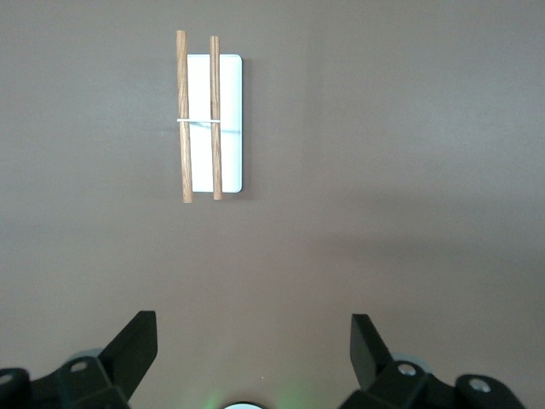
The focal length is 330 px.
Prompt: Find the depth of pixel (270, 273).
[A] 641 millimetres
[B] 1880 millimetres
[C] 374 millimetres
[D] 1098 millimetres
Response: A

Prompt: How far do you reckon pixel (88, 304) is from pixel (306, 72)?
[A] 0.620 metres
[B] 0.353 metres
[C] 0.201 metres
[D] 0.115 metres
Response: A

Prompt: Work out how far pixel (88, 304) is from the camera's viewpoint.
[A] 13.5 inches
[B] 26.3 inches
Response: B

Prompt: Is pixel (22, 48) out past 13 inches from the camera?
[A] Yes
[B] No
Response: A

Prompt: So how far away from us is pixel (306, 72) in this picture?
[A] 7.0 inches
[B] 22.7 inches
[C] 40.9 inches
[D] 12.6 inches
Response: B

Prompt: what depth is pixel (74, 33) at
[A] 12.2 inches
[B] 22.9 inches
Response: B

